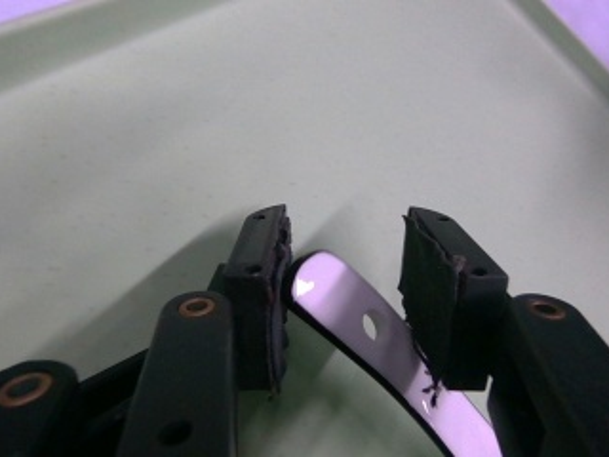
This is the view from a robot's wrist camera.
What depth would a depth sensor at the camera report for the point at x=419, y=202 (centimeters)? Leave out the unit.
14.6
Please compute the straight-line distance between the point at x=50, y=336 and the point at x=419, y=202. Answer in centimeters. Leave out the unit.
11.6
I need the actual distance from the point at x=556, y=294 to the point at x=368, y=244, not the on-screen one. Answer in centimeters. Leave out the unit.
8.6
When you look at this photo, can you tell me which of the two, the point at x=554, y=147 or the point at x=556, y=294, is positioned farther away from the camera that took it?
point at x=554, y=147
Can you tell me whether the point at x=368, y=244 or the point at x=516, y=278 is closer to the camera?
point at x=368, y=244
